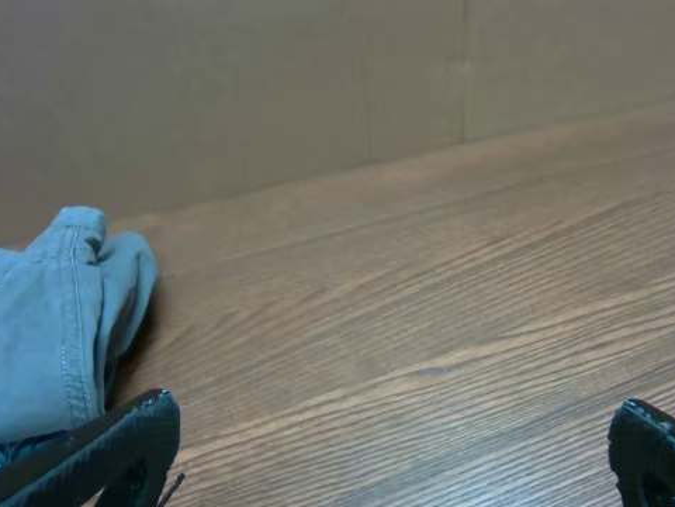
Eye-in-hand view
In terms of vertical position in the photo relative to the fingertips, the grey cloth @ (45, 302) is further up.
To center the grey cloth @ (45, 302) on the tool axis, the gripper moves 21 cm to the left and 7 cm down.
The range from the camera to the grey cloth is 28 cm.
